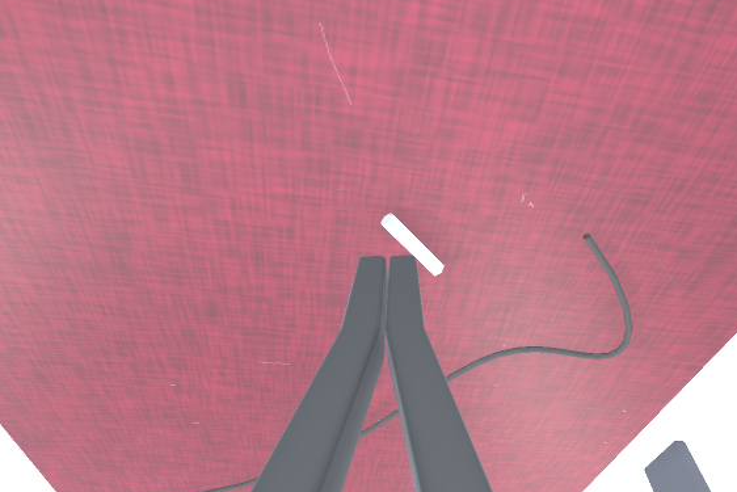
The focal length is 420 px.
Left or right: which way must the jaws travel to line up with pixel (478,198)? Right.
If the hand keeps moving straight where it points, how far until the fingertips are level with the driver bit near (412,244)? Approx. 7.1cm.
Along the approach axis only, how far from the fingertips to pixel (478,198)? Approx. 7.8cm.
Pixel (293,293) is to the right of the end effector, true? No.
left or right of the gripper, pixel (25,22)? Left.
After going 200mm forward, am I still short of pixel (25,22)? No.
